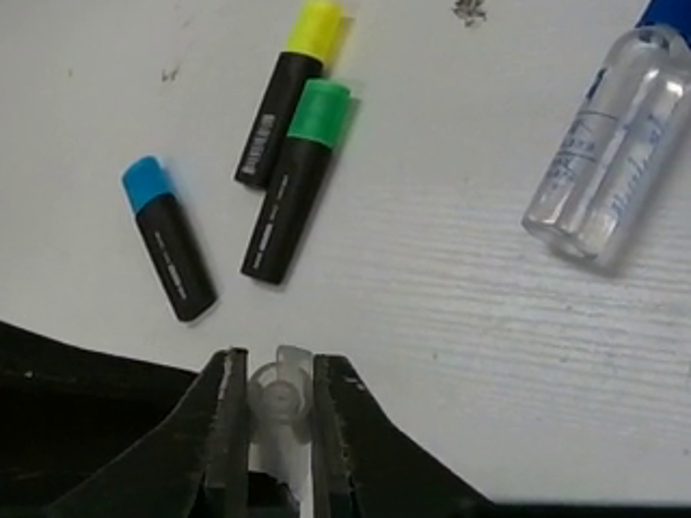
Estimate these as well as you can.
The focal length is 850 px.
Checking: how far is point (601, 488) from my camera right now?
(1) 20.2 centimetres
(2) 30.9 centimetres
2
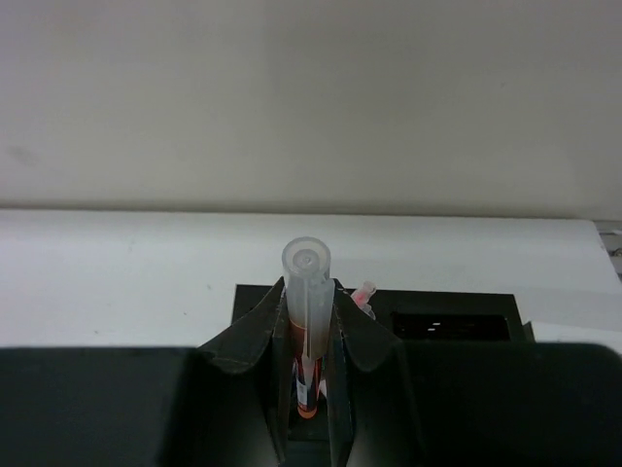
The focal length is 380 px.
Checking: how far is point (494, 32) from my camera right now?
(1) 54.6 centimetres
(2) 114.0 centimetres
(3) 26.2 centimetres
3
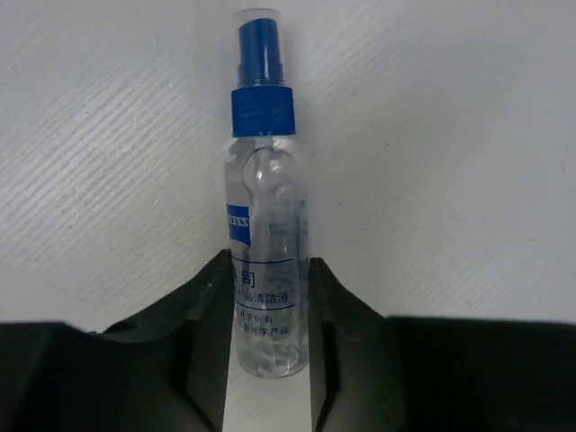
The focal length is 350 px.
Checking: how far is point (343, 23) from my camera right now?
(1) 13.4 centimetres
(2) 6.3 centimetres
1
